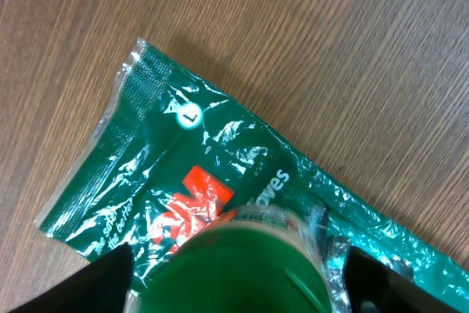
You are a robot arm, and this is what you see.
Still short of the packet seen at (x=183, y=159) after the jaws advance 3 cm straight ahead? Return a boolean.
true
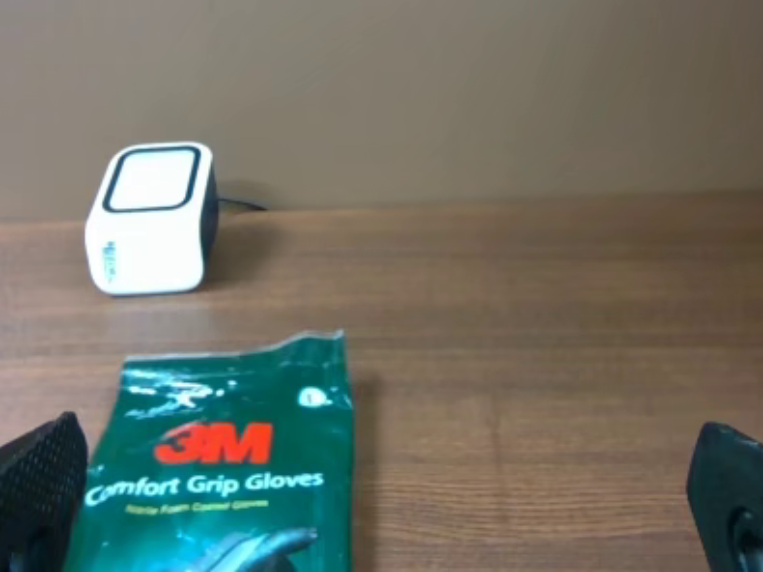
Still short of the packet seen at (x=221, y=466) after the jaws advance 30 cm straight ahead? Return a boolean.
false
